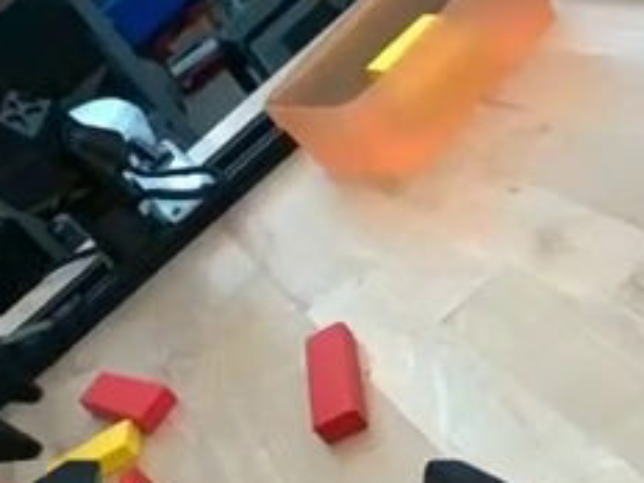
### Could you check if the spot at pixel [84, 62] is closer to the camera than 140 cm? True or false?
false

